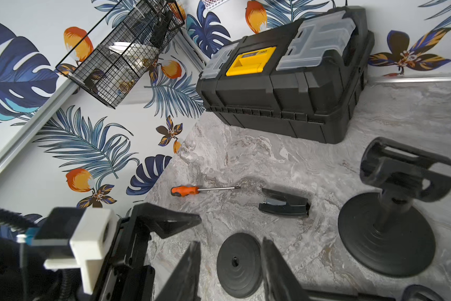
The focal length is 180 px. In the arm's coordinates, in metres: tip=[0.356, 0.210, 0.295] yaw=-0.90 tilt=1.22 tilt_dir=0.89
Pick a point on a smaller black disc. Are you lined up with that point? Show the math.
Smaller black disc: pixel (239, 257)
Spot straight below the gripper: (325, 291)
Offset right in the image ≈ -0.150 m
Offset up in the image ≈ 0.055 m
Image right, in the arm's axes = (cos(yaw), sin(yaw)) = (cos(-0.90), sin(-0.90)) = (0.622, -0.783)
Image up, in the arm's axes = (-sin(yaw), cos(yaw)) = (0.783, 0.622)
Move = offset right × image right + offset up × image up = -0.150 × (0.622, -0.783) + 0.055 × (0.783, 0.622) = (-0.050, 0.152) m
New position = tip + move = (0.356, 0.210) + (-0.050, 0.152) = (0.306, 0.362) m
Distance to move = √((-0.050)² + 0.152²) = 0.160 m
Lined up (within 0.02 m)? 0.160 ≥ 0.02, so no
